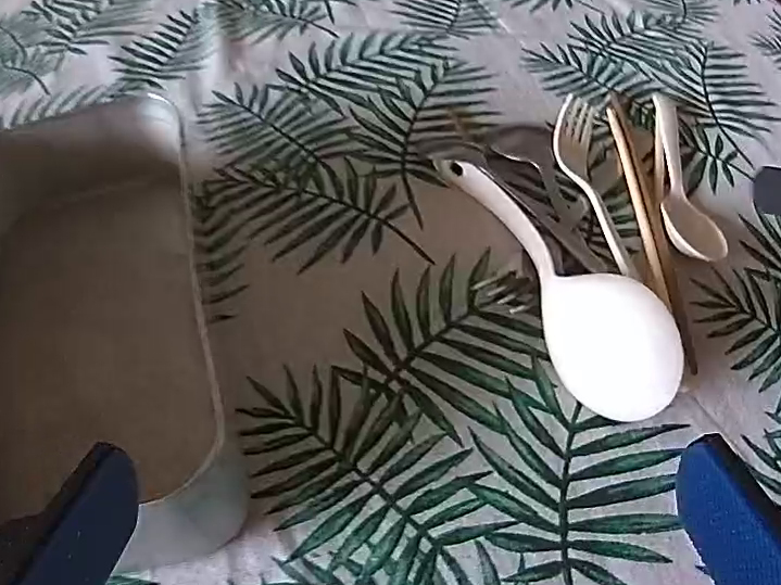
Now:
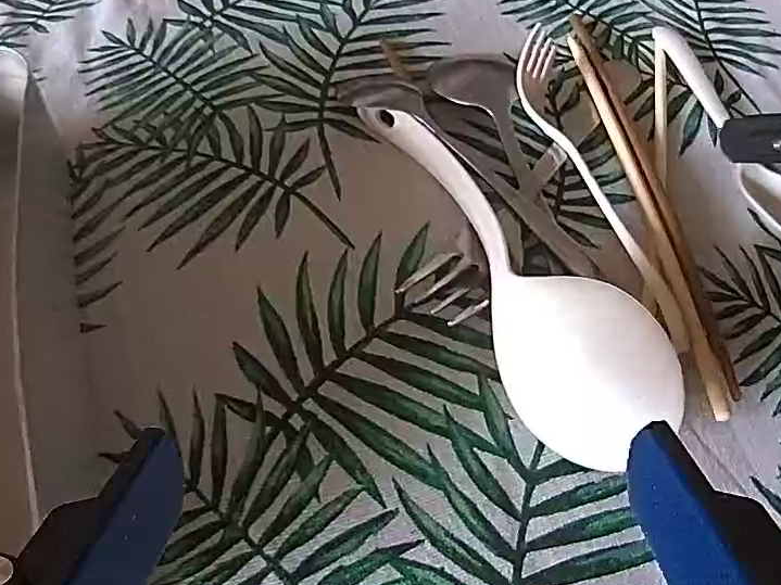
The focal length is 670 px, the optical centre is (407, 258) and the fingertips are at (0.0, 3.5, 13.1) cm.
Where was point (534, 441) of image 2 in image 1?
[574, 402]
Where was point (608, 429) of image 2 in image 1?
[631, 392]
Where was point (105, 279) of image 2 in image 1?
[235, 282]
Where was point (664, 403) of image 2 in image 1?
[675, 381]
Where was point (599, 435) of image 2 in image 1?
[622, 387]
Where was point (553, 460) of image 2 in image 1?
[589, 416]
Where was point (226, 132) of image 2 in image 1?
[328, 176]
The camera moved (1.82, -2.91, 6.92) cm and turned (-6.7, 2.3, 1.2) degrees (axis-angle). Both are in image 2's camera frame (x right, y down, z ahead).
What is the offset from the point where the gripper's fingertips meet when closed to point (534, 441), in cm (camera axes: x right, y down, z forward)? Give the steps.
Same point in image 1: (574, 402)
Lens distortion: small
Corrected for the turn = (574, 402) rotated by (6.7, -2.3, -1.2) degrees = (545, 318)
Disparity in y = 318 - 441 = -123 px
Pixels from centre = 318 - 258 = 60 px
Depth = (focal length × move down - pixels from centre × move ahead) / disparity = (670 × (-2.91) - 60 × 6.92) / (-123) = (-1949.7 - 415.2) / (-123) = -2364.9 / (-123) = 19.2 cm
Right of the camera ≈ 3.8 cm
Down from the camera ≈ 5.5 cm
Offset = (right, down, depth) - fingertips = (3.8, 5.5, 19.2) - (0.0, 3.5, 13.1) = (3.8, 2.0, 6.1) cm
Between the fingers? no
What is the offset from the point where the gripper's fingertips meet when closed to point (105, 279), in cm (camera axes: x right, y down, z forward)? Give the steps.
Same point in image 1: (235, 282)
Lens distortion: too large to triangulate
Depth by eye ≈ 21.9 cm
Right of the camera ≈ -10.6 cm
Down from the camera ≈ 0.8 cm
Offset = (right, down, depth) - fingertips = (-10.6, 0.8, 21.9) - (0.0, 3.5, 13.1) = (-10.6, -2.7, 8.8) cm
Between the fingers? no
